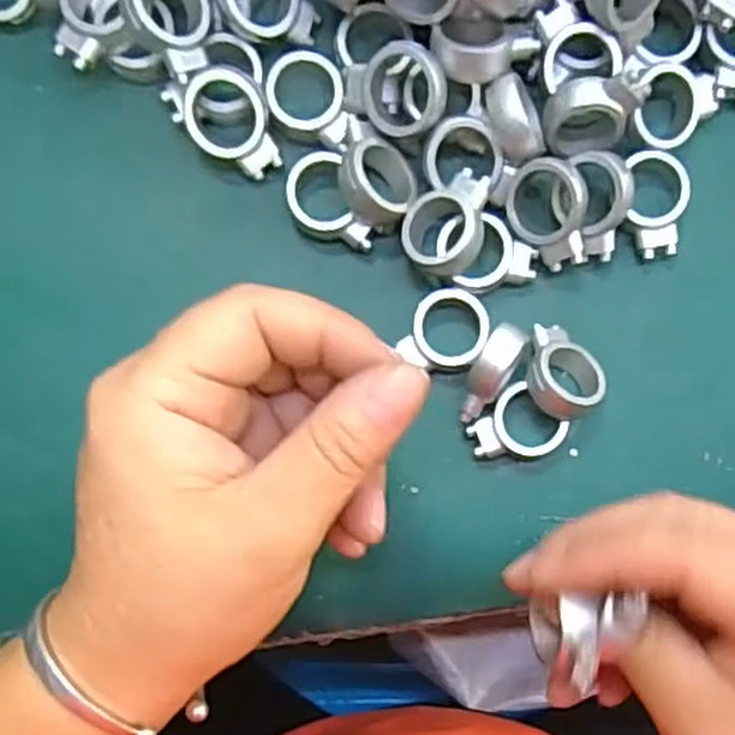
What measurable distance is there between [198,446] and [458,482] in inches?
4.42

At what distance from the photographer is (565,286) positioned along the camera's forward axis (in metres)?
0.296

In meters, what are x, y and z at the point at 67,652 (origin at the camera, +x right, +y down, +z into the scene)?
(-0.075, 0.073, 0.204)

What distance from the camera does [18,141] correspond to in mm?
318

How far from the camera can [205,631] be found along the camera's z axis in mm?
196

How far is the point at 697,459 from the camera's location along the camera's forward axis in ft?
0.923

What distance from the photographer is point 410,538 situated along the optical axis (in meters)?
0.285

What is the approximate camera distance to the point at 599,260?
0.964 ft

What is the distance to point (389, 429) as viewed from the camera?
0.205 meters

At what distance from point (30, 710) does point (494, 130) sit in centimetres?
22.2

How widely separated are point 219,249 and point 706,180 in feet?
0.558

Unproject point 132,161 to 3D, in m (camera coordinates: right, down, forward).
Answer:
(-0.077, -0.064, 0.312)

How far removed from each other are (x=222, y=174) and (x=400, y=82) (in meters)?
0.067

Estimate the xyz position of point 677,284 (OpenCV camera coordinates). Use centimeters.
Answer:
(10.9, -2.7, 29.2)

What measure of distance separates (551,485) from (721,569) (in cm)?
9.8

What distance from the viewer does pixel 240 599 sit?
0.644ft

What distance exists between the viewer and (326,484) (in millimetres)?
199
